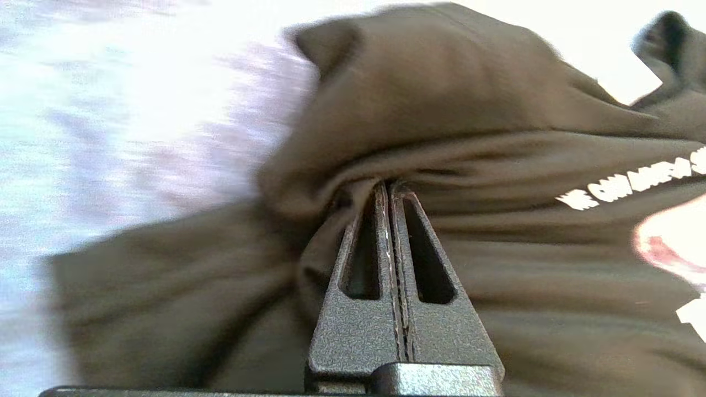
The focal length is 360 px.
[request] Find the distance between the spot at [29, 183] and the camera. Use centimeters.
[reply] 8.3 centimeters
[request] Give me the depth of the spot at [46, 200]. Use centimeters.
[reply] 8.5 centimeters
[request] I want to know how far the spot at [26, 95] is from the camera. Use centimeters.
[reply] 8.4 centimeters
